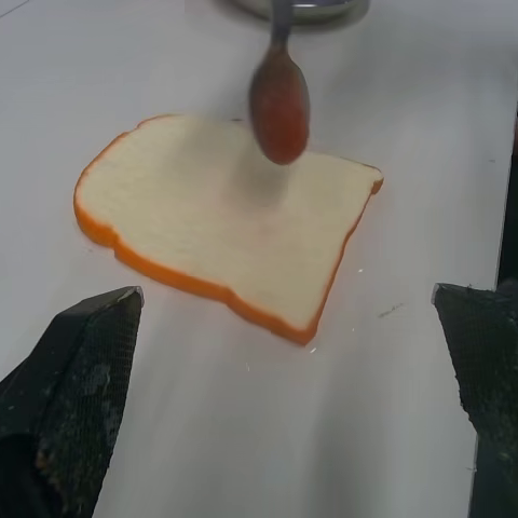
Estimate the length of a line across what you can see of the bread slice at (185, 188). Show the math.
Real size: about 13.5 cm
Edge pixels: (102, 151), (341, 258)
Size in the image = sqrt((341 - 102)^2 + (258 - 151)^2) = 262 px
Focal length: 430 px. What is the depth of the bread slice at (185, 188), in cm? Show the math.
Depth = focal length * real size / size in the image = 430 * 13.5 / 262 = 22.2 cm
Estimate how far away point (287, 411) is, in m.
0.158
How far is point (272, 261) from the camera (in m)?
0.189
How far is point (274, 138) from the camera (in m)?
0.158
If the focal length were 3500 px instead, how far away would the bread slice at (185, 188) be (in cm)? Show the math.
Depth = focal length * real size / size in the image = 3500 * 13.5 / 262 = 180.3 cm
